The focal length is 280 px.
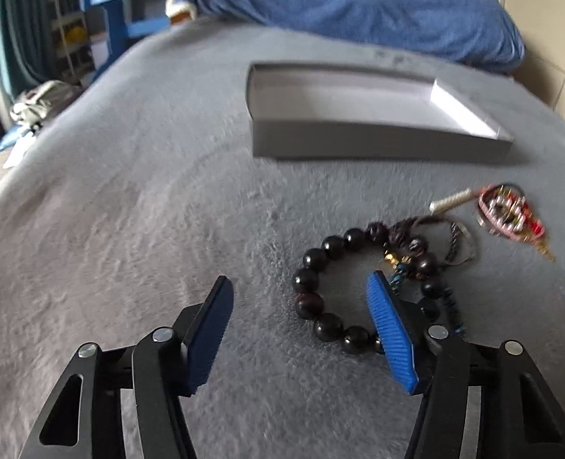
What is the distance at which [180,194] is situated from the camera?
0.194 meters

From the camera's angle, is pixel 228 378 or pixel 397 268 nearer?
pixel 228 378

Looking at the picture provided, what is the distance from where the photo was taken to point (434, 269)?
13.9 cm

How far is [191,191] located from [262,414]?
6.13 inches

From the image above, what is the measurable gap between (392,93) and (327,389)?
391 millimetres

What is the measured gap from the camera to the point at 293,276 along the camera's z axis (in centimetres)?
14.4

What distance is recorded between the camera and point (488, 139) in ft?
0.692

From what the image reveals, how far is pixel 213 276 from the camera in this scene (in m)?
0.150

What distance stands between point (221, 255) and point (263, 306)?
0.041 m

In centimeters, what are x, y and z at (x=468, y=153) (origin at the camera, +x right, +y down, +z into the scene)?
(18.8, -7.4, 22.5)

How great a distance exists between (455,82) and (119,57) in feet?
6.115

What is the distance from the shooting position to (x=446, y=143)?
214 mm

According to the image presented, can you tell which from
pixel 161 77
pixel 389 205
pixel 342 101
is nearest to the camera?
pixel 389 205

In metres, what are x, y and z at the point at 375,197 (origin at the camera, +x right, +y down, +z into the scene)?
(0.070, -0.023, 0.198)

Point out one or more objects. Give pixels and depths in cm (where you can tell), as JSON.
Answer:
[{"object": "shallow grey box", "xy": [372, 136], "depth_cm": 20.5}, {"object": "black bead bracelet", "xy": [323, 295]}]

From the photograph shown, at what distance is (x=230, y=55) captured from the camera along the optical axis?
0.459 metres

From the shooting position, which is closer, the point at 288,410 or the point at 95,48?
the point at 288,410

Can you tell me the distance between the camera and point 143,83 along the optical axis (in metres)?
0.339
